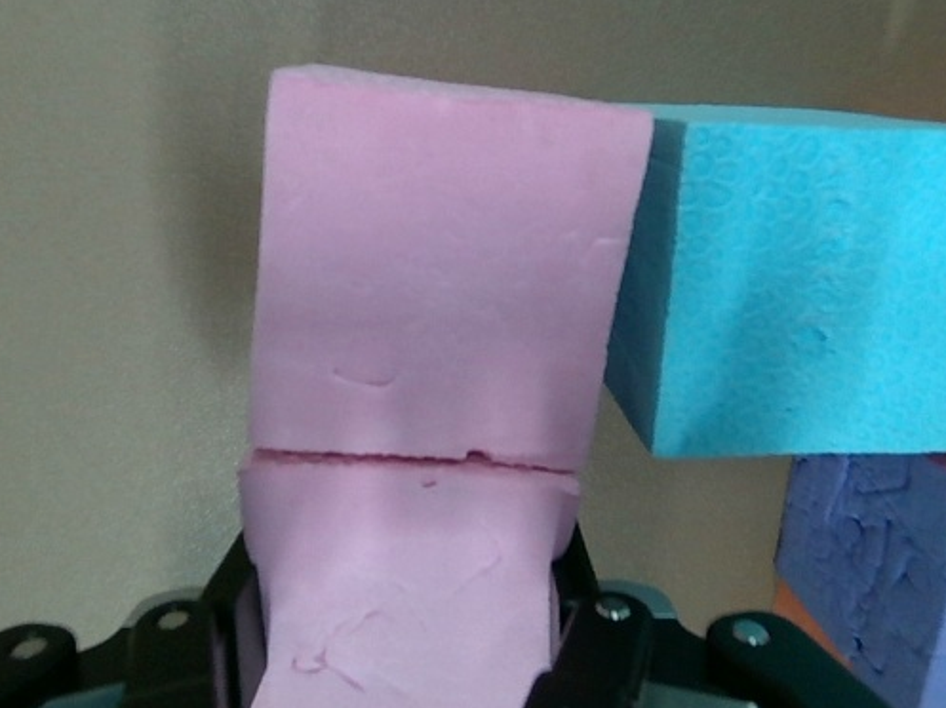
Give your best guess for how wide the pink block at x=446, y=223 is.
Maybe 5.6 cm.
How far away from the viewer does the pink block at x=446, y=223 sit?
Close to 11.2 cm.
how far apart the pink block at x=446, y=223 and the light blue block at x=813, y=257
Roughly 6.1 cm in a straight line.
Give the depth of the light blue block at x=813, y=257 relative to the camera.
That's 12.1 cm.
